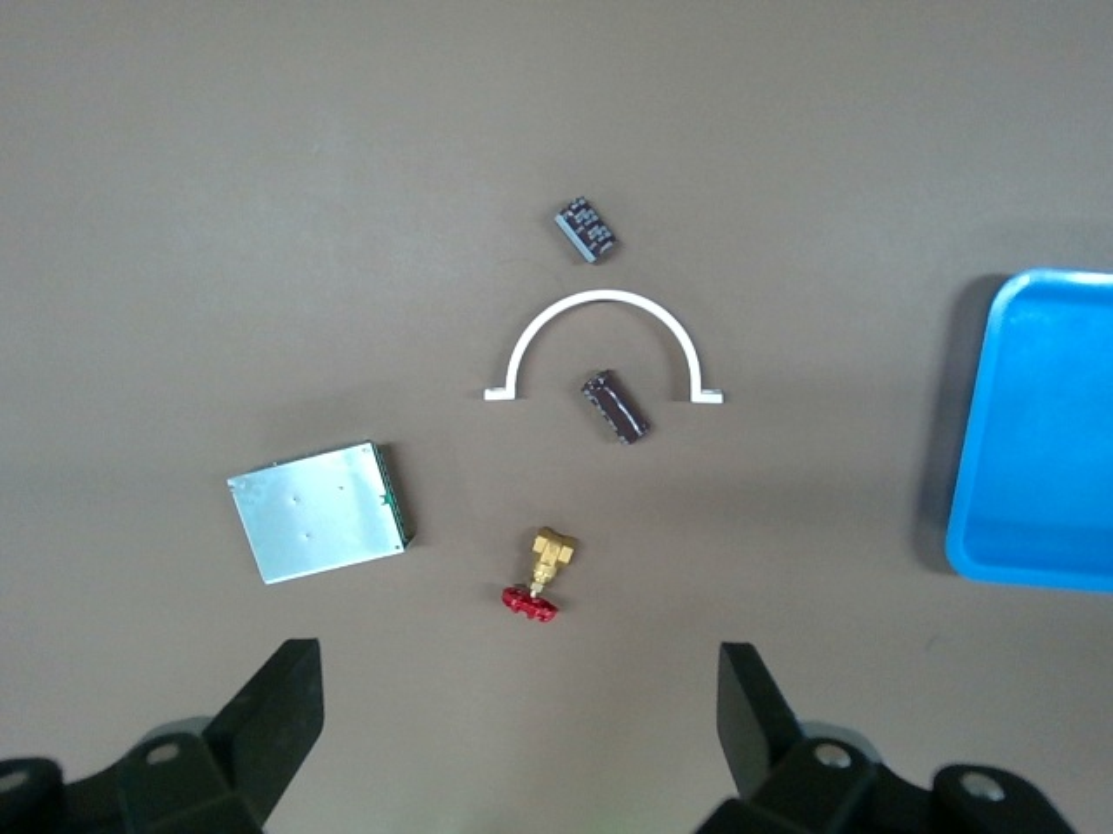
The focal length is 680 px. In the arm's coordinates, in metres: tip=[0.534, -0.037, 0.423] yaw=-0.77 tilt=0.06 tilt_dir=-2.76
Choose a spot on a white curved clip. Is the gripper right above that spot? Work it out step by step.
White curved clip: at (701, 395)
Spot straight below the gripper: (561, 427)
Error right in the picture ≈ 0.116 m
Error up in the picture ≈ 0.029 m
Picture right, in the arm's axes = (cos(yaw), sin(yaw)) = (cos(-0.77), sin(-0.77)) = (0.718, -0.696)
Picture up, in the arm's axes = (-sin(yaw), cos(yaw)) = (0.696, 0.718)
Move = error right * picture right + error up * picture up = 0.116 * (0.718, -0.696) + 0.029 * (0.696, 0.718) = (0.103, -0.060) m
Goal = tip + move = (0.534, -0.037) + (0.103, -0.060) = (0.637, -0.097) m
Distance to move = sqrt(0.103^2 + (-0.060)^2) = 0.119 m
Lined up (within 0.02 m)? 0.119 >= 0.02, so no
